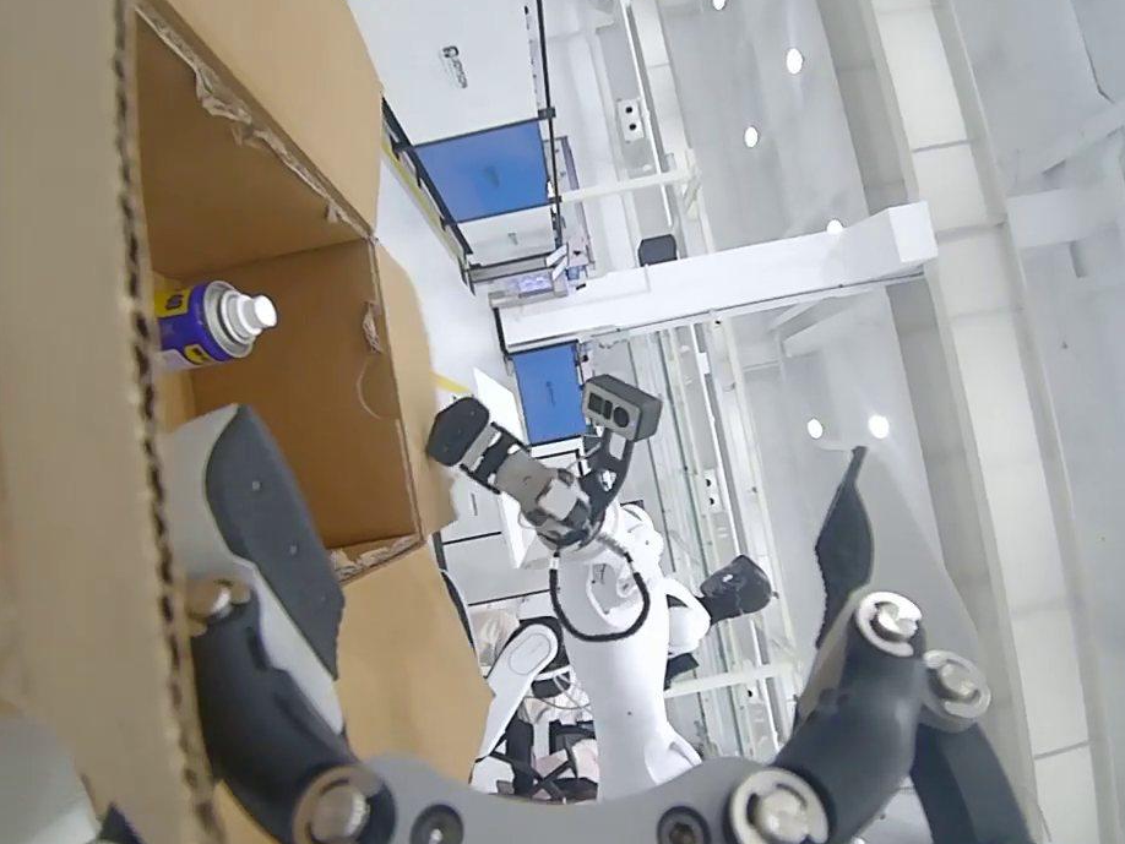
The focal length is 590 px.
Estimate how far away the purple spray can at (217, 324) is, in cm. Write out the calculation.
Real span ≈ 4.7 cm
Endpoints: (211, 281), (224, 363)
Span in pixels = √((224 - 211)² + (363 - 281)²) = 83 px
Depth = focal length · real span / span in pixels = 590 · 4.7 / 83 = 33.4 cm
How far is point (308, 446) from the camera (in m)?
0.437
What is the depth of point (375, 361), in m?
0.440
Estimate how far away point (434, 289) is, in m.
4.624
